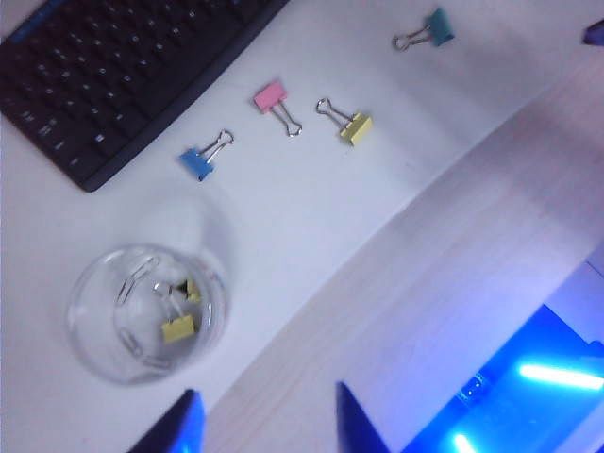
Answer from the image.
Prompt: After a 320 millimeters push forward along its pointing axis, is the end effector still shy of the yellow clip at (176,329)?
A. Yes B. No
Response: B

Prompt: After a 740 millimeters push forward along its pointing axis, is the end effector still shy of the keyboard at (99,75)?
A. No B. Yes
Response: A

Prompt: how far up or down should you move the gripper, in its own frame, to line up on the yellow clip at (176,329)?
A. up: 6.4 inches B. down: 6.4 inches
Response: B

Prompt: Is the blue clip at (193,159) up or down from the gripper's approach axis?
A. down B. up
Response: A

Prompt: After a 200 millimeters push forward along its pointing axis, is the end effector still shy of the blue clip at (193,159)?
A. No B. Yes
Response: B

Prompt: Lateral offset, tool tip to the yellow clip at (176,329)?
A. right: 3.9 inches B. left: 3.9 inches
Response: B

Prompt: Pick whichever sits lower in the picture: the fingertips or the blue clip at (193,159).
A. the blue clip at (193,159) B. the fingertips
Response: B

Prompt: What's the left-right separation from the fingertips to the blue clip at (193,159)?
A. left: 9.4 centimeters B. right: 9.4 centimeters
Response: A

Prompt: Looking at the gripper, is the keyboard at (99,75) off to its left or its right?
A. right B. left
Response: B

